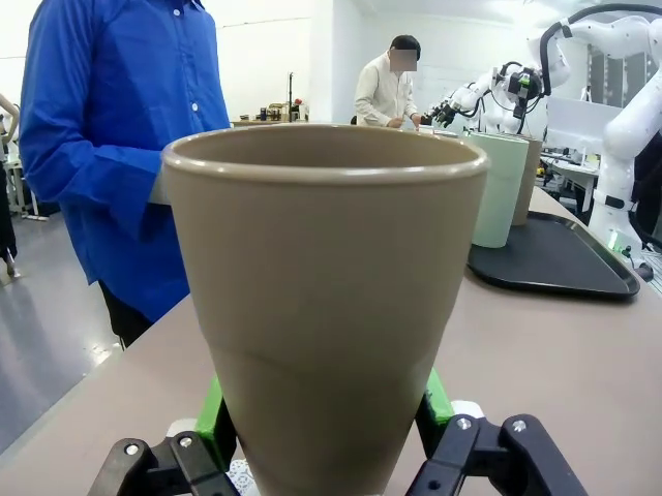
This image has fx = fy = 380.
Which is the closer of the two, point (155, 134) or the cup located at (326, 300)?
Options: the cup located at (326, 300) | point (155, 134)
the cup located at (326, 300)
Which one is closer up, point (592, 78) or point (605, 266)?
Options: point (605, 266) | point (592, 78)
point (605, 266)
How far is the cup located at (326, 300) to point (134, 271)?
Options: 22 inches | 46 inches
22 inches
